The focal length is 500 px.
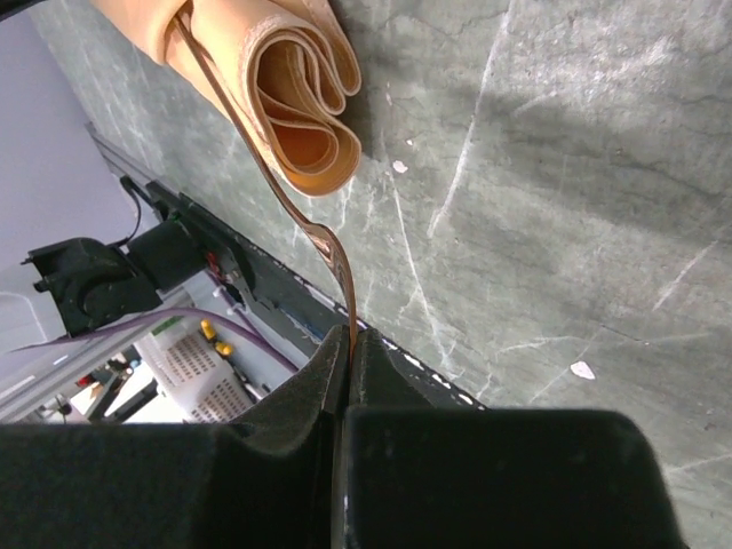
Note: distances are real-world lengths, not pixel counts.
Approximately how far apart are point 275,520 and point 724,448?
6.59 inches

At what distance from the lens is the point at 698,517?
0.185 m

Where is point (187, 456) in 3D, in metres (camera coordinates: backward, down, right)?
(-0.032, 0.012, -0.012)

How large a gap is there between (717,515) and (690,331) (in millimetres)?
87

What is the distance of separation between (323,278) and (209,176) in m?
0.141

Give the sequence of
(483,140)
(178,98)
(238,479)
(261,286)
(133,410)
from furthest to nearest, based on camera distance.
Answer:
(133,410) → (261,286) → (178,98) → (483,140) → (238,479)

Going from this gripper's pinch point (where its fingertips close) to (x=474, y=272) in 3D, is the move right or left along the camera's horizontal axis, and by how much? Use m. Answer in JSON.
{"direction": "right", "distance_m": 0.047}

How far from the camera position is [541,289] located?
17.9 cm

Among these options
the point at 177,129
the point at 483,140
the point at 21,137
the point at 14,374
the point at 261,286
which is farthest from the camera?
the point at 14,374

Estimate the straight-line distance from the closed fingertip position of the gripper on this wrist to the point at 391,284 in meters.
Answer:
0.119

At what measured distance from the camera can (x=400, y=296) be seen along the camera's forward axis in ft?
0.876

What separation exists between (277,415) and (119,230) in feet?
2.526

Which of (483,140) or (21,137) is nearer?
(483,140)

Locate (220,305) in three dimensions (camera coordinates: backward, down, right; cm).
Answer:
(-63.1, 4.0, -18.4)

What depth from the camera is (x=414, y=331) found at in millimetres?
280

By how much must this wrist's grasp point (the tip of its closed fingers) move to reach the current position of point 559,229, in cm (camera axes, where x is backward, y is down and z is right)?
(-0.7, -3.2, 6.4)

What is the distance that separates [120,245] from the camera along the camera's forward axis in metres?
0.513

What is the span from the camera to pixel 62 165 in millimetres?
669

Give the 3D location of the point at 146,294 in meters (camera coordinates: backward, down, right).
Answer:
(-0.466, 0.019, -0.204)

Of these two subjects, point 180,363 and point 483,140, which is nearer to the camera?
point 483,140

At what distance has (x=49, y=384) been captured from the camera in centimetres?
75.0

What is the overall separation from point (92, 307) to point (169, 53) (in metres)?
0.283

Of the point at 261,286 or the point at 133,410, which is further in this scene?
the point at 133,410

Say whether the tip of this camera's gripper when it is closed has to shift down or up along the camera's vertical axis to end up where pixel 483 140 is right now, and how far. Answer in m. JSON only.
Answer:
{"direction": "up", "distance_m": 0.062}

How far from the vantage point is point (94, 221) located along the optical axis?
2.391 ft

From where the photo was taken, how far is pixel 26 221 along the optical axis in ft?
2.193

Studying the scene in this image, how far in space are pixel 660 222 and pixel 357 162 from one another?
0.120 metres
